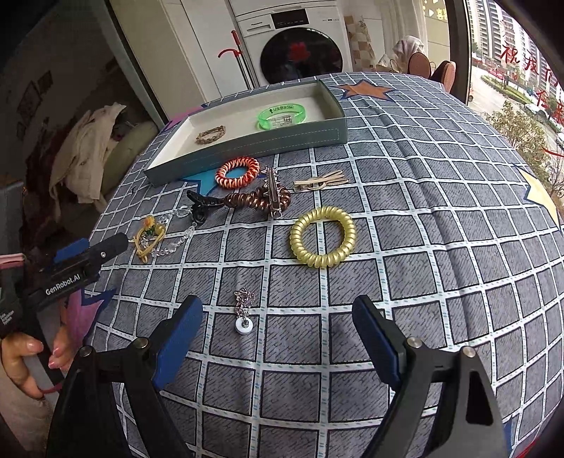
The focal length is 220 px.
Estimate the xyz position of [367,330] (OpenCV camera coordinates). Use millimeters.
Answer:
(43, 43, 90)

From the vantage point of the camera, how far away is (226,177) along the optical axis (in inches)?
9.94

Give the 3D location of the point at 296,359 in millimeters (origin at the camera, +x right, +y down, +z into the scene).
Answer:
(13, 76, 123)

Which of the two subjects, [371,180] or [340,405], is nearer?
[340,405]

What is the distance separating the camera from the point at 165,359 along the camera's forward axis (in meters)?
0.067

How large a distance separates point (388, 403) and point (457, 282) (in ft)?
0.324

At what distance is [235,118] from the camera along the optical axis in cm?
36.1

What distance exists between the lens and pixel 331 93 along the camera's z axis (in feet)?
0.877

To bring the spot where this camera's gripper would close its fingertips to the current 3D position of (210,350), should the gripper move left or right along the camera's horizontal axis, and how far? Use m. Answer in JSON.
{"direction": "left", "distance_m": 0.049}

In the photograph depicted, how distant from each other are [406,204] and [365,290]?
0.303ft

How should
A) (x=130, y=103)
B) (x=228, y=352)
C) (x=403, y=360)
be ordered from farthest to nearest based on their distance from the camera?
(x=130, y=103)
(x=228, y=352)
(x=403, y=360)

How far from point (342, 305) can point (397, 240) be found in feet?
0.220

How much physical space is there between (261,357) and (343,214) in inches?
4.88

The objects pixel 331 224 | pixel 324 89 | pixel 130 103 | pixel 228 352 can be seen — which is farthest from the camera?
pixel 130 103

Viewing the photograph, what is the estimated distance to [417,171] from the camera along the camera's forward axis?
18.4 centimetres

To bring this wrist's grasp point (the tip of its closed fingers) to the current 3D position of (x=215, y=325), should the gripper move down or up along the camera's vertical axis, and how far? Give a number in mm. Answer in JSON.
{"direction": "down", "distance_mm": 27}

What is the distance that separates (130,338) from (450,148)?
424 mm

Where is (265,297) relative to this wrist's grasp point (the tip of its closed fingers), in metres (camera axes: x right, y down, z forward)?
(-0.009, 0.004, 0.023)

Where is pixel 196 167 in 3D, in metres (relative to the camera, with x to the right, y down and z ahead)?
(-0.106, -0.099, 0.267)

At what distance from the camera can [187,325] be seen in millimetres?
93

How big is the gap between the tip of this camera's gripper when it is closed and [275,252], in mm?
51

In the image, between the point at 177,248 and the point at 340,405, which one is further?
the point at 177,248

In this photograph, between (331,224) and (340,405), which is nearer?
(340,405)

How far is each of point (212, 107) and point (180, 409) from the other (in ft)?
1.599

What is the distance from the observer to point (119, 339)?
158mm

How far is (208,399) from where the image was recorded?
116 millimetres

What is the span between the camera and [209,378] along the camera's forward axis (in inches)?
4.95
